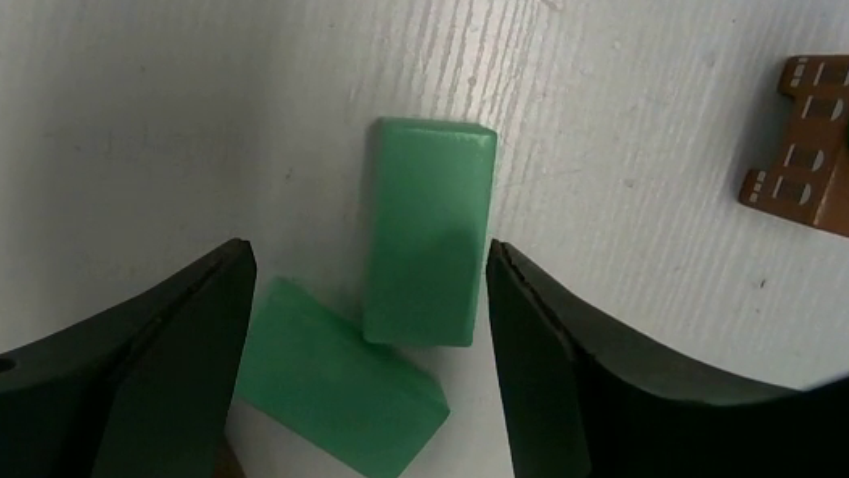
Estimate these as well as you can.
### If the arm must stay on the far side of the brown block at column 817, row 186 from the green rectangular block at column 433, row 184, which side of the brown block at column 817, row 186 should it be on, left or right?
right

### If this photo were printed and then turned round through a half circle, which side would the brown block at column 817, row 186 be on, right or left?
left

